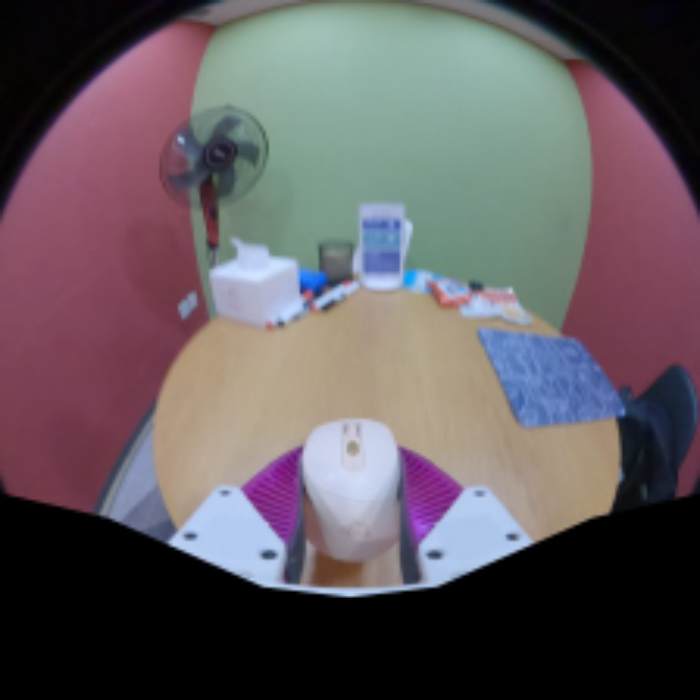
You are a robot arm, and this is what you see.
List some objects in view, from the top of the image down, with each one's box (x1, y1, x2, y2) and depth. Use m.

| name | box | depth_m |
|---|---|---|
| black electric fan | [159, 106, 269, 266] | 0.683 |
| dark glass cup | [319, 241, 353, 284] | 0.600 |
| white tissue box | [209, 256, 300, 328] | 0.459 |
| orange snack packet | [428, 278, 472, 306] | 0.579 |
| whiteboard marker | [312, 281, 359, 312] | 0.602 |
| white plastic packet | [459, 288, 531, 325] | 0.603 |
| blue mouse pad | [478, 328, 625, 428] | 0.363 |

